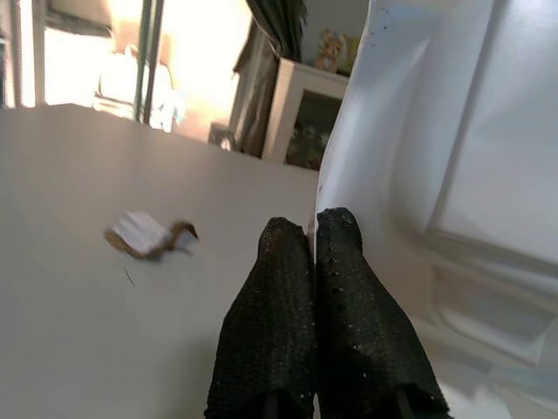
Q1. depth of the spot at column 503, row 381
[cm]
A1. 10.9cm

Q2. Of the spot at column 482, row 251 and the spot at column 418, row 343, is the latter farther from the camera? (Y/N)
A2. N

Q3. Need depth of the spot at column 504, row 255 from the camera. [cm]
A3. 8.1cm

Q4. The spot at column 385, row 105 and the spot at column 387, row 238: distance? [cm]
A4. 3.8cm

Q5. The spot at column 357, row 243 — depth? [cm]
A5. 8.4cm

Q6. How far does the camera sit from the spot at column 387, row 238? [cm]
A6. 10.2cm

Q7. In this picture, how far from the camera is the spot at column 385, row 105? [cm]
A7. 10.2cm

